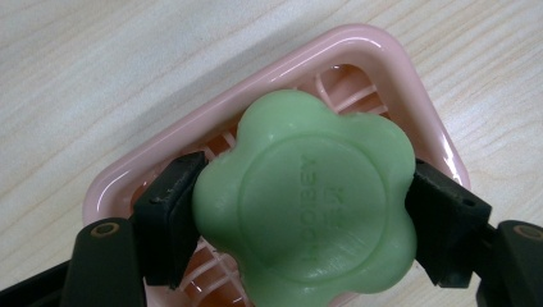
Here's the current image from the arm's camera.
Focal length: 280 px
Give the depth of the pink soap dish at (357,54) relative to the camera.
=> 0.10 m.
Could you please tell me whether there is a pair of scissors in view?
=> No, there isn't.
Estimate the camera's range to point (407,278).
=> 0.13 m.
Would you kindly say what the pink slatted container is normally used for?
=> It is normally used to hold a bar of soap and let water drain away from it.
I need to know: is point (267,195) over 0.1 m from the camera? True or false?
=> False.
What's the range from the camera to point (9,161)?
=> 0.12 m.
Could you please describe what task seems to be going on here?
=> The gripper seems to be placing a green flower-shaped soap into a pink dish or picking it up from there.
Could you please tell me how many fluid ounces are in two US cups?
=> There are 16 US fluid ounces in two US cups.
